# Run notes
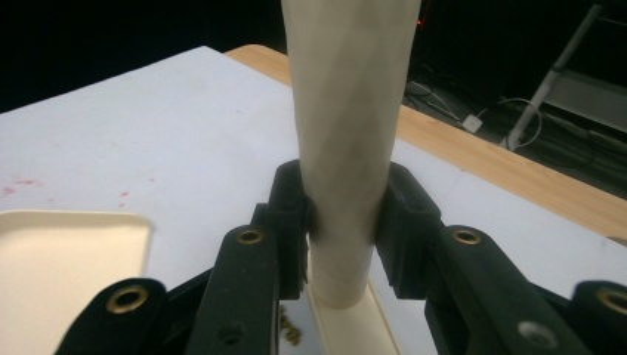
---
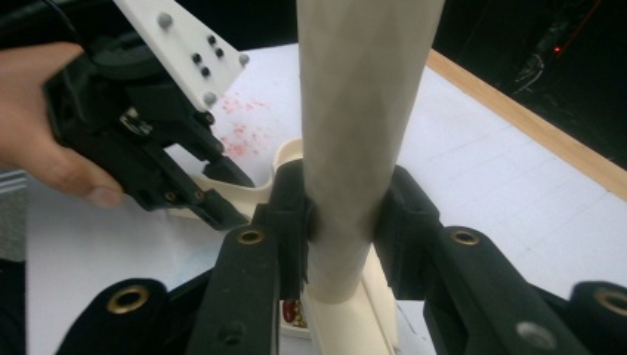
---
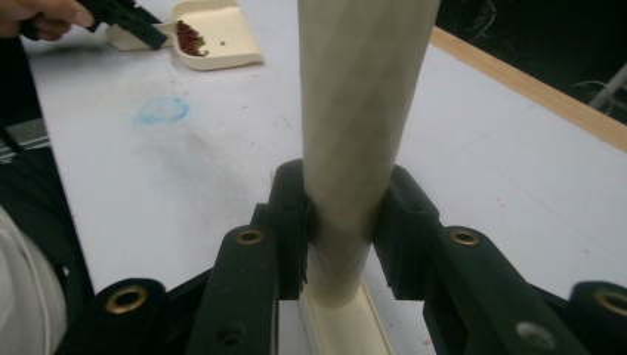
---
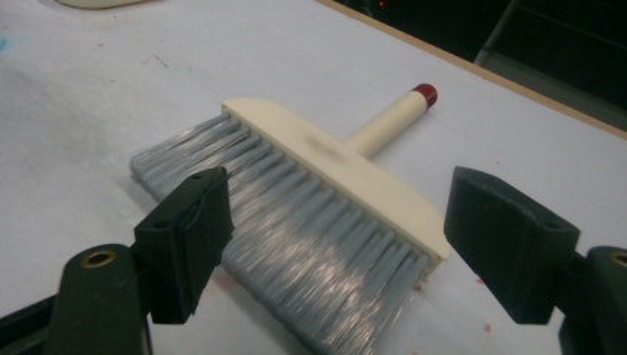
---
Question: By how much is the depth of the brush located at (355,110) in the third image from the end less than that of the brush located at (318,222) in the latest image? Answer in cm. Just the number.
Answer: 9.7

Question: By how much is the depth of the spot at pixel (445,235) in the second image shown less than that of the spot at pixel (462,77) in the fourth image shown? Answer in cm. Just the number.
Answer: 30.2

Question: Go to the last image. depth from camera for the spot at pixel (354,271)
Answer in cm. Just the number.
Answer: 14.6

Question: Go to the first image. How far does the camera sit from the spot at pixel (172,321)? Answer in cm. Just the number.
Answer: 6.3

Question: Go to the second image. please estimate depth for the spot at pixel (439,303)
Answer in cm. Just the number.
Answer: 7.2

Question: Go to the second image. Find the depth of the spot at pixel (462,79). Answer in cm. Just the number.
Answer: 49.8

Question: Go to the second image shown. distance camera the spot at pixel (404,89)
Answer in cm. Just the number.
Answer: 6.3

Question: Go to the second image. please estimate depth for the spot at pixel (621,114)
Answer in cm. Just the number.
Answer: 132.7

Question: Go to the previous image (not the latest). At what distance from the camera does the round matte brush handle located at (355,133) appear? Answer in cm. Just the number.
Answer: 6.8

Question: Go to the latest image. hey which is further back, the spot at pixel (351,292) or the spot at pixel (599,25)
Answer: spot at pixel (599,25)

